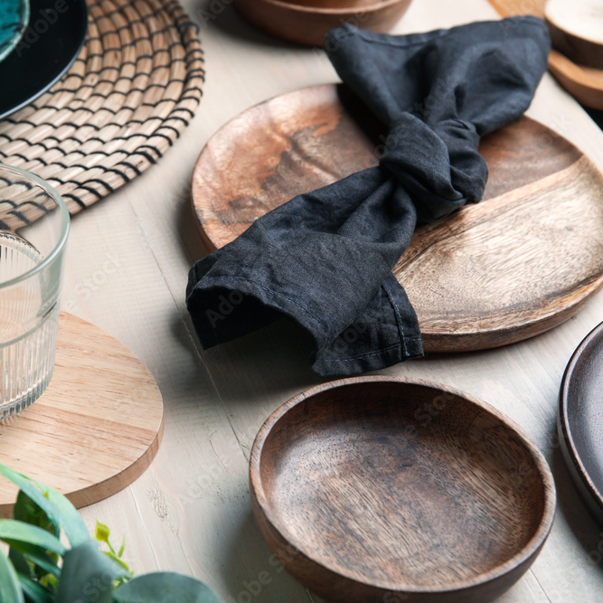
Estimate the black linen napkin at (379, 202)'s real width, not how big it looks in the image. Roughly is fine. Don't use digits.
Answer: Eight centimetres
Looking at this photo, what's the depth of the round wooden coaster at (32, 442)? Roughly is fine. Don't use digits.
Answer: Forty-seven centimetres
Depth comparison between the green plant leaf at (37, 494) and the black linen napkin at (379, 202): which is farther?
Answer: The black linen napkin
